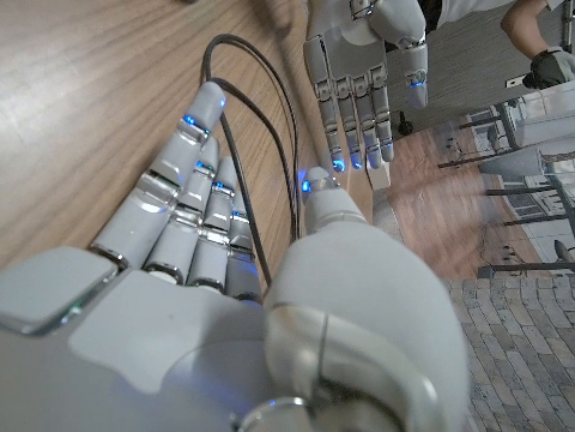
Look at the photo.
<question>What's the z-distance of the spot at (x=248, y=172) from the camera?</question>
<answer>8.9 in</answer>
<question>What's the z-distance of the spot at (x=398, y=30) from the camera?</question>
<answer>11.7 in</answer>
<question>What's the z-distance of the spot at (x=18, y=217) from the camera?</question>
<answer>3.4 in</answer>
<question>What's the z-distance of the spot at (x=149, y=150) from the camera?</question>
<answer>5.6 in</answer>
